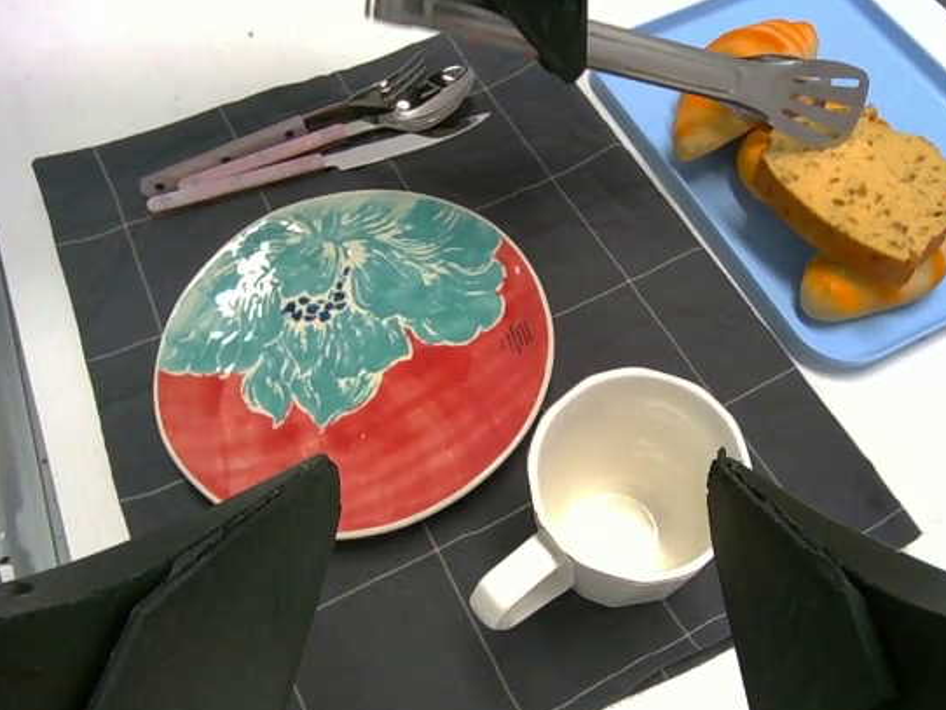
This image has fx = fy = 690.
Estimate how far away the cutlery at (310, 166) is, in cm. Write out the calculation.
Actual size ≈ 21.9 cm
Edge pixels: (149, 205), (471, 128)
Size in the image = sqrt((471 - 149)^2 + (205 - 128)^2) = 331 px
Depth = focal length * actual size / size in the image = 690 * 21.9 / 331 = 45.7 cm
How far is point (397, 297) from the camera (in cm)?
40.8
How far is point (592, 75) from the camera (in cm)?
49.4
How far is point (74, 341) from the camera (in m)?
0.41
